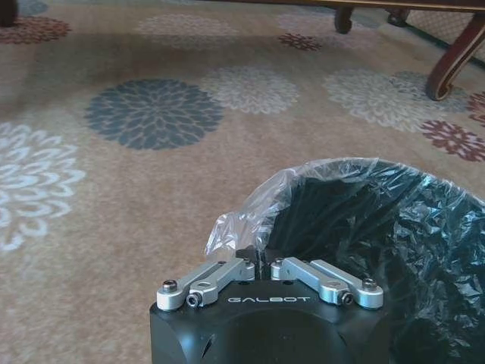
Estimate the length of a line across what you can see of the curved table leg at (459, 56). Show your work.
Physical span ≈ 7.6 cm
Opposite edges: (448, 49), (466, 61)
Span in pixels = √((466 - 448)² + (61 - 49)²) = 22 px
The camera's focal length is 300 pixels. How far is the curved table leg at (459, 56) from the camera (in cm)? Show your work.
Distance = focal length · physical span / span in pixels = 300 · 7.6 / 22 = 103.6 cm
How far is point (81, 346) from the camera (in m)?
0.419
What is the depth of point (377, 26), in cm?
176.1
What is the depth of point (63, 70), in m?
0.950
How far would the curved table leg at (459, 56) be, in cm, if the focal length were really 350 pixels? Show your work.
Distance = focal length · physical span / span in pixels = 350 · 7.6 / 22 = 120.9 cm
